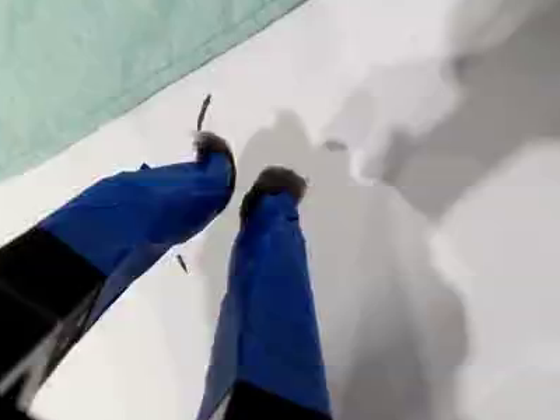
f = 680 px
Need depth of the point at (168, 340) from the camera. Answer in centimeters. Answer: 23.2 centimeters
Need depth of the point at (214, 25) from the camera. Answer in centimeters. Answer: 21.7 centimeters
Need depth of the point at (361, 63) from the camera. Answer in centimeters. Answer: 18.8 centimeters
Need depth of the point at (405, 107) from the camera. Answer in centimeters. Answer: 18.1 centimeters
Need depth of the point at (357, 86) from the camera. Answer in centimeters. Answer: 18.9 centimeters
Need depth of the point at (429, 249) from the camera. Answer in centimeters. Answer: 18.0 centimeters
